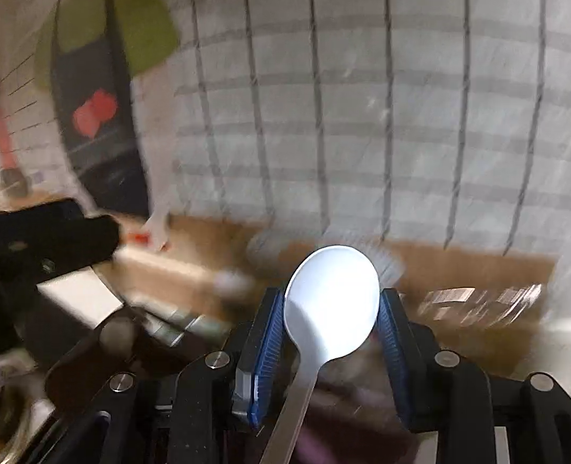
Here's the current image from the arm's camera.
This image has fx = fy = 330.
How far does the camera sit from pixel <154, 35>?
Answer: 19.3 centimetres
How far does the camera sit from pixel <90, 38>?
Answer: 21.8 centimetres
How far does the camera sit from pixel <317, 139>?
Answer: 18.8 centimetres
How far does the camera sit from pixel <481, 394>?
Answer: 5.9 centimetres
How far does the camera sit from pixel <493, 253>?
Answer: 17.5 centimetres
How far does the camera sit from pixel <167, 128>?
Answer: 23.2 centimetres
